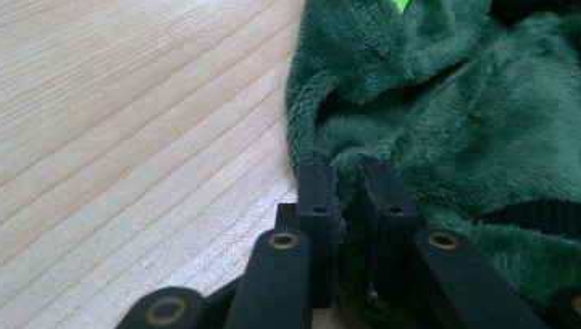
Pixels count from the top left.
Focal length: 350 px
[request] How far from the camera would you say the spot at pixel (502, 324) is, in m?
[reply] I'd say 0.05 m.
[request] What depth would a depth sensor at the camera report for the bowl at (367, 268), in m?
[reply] I can't tell, because I don't see any bowl.
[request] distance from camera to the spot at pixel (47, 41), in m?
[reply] Depth: 0.13 m.
